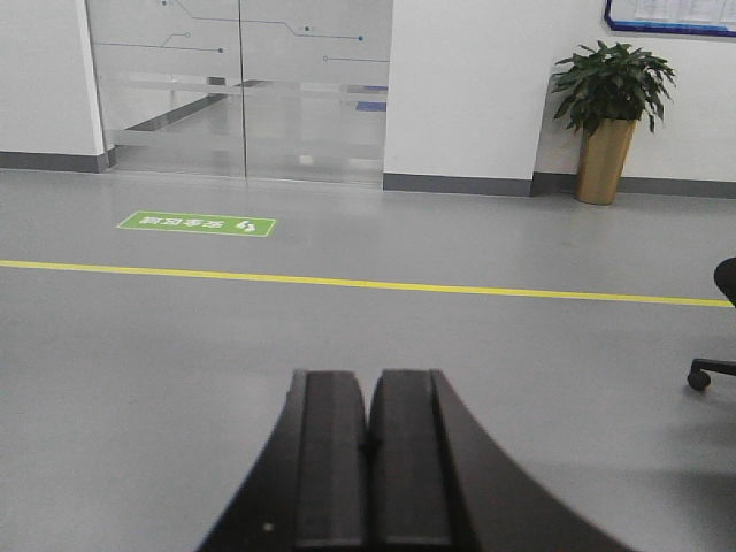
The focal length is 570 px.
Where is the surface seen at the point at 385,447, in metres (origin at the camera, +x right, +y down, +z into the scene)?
(0.003, 0.035, 0.106)

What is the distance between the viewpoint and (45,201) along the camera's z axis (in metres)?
3.11

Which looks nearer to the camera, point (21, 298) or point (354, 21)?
point (21, 298)

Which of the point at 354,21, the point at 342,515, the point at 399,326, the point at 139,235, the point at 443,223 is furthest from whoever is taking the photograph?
the point at 354,21

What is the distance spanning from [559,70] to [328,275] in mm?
2122

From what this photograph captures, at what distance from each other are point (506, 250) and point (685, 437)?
4.390ft

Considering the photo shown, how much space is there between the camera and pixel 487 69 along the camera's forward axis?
3.38 m

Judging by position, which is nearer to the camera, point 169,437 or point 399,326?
point 169,437

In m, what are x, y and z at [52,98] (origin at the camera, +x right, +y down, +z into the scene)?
(-1.975, -0.993, 3.523)

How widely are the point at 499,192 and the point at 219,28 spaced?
199.4cm

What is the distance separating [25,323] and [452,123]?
253.0cm

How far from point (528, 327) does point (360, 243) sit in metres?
0.98

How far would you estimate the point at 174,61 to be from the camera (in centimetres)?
348.6

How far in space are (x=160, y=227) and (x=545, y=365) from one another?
196.6 centimetres

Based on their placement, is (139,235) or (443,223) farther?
(443,223)

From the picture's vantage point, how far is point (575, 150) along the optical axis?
3.66 metres

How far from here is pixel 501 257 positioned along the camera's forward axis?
8.739ft

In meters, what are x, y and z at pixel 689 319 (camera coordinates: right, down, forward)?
(1.210, 0.232, 2.175)

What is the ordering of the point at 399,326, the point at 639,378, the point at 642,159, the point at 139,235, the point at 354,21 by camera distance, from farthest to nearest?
the point at 642,159 → the point at 354,21 → the point at 139,235 → the point at 399,326 → the point at 639,378

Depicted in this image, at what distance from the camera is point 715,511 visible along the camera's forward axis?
1.31 metres

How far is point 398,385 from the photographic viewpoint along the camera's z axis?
12.1 cm

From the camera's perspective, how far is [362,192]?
11.620ft

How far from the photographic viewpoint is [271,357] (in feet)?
5.91
